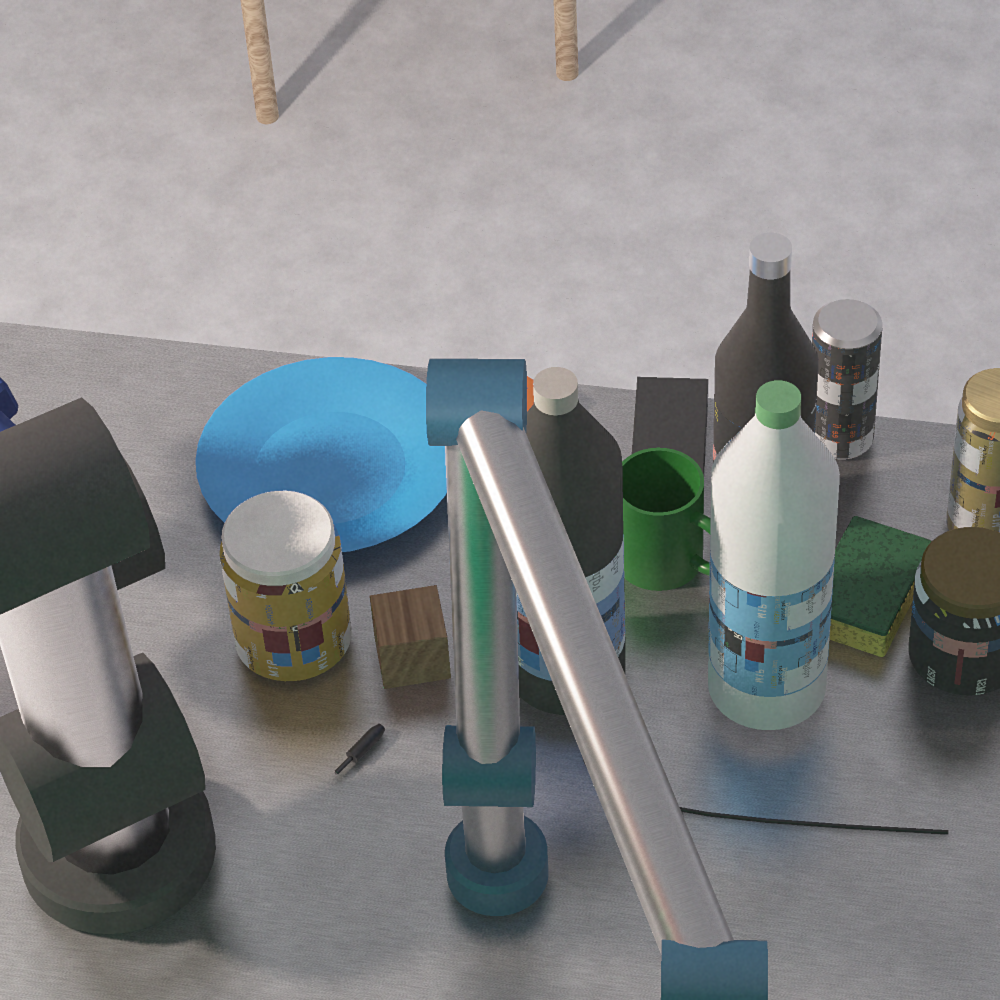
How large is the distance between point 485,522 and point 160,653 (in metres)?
0.460

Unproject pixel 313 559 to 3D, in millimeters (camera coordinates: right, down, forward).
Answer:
(-135, 43, 2157)

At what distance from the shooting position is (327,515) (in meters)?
2.184

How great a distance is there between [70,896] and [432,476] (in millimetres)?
472

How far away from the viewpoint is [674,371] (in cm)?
340.4

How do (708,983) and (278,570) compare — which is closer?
(708,983)

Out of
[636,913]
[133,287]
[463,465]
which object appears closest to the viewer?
[463,465]

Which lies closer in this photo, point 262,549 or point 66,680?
point 66,680

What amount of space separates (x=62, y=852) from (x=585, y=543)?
416 mm

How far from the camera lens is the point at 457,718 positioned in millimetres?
1995

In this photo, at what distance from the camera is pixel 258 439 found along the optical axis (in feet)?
7.880

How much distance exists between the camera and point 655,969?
6.773 feet

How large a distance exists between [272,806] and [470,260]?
1465 millimetres

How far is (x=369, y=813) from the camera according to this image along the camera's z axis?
7.093 feet

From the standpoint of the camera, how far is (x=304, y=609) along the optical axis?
7.150ft

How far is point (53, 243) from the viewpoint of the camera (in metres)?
3.587

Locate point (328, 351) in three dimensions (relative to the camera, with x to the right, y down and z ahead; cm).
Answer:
(-19.8, -17.2, 344.8)

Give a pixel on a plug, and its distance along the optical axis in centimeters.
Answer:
[362,746], 218.9 centimeters

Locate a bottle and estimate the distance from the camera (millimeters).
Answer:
(771, 566), 2056 millimeters
